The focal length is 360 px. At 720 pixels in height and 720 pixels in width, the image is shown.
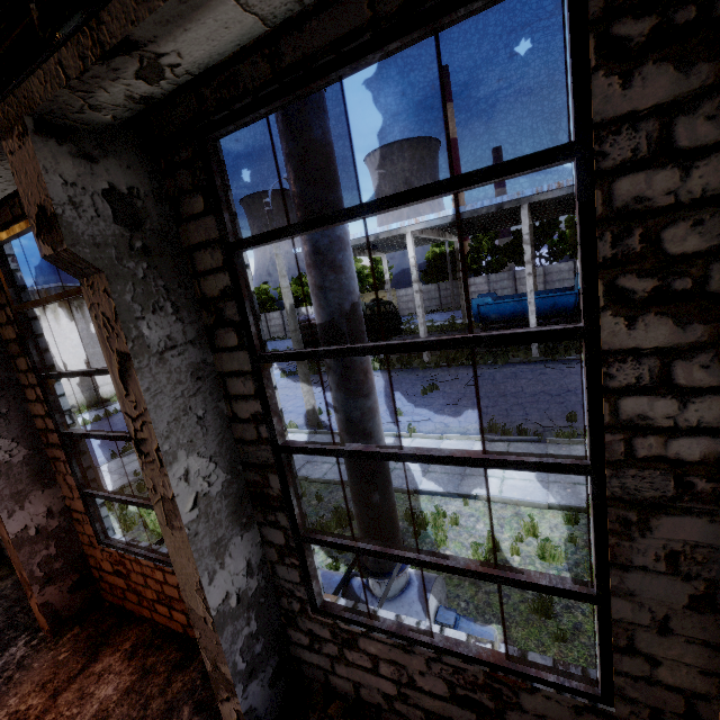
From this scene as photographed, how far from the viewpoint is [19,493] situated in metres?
5.84

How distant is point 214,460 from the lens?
3.71m

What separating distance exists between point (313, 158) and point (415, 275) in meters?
17.7

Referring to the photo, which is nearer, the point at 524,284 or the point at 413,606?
the point at 413,606

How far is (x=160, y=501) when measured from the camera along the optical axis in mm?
3438

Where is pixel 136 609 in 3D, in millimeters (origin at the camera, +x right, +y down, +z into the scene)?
(-3877, 4326, 6250)

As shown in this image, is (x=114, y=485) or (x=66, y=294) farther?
(x=114, y=485)

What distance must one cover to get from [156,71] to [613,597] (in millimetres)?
4744

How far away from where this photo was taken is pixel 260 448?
3.81m

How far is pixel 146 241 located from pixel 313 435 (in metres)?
11.5

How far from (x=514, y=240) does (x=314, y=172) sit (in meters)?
43.9

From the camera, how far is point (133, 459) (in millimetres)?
14812

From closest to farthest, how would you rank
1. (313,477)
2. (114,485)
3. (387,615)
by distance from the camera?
1. (387,615)
2. (313,477)
3. (114,485)

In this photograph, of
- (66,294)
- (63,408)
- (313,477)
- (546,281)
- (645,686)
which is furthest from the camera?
(546,281)

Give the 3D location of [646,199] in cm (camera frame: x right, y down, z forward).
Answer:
(156, -87, 196)

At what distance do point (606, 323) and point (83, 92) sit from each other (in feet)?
12.0

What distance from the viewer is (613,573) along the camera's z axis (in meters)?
2.55

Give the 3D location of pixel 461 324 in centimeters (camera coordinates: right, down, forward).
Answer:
(905, -315, 3198)

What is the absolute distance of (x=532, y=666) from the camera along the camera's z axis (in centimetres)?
317

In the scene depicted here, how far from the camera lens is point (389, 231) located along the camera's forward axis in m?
20.6

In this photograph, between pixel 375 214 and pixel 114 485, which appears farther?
pixel 114 485

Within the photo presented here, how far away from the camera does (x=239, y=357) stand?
3600mm

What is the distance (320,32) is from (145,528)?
37.2 ft
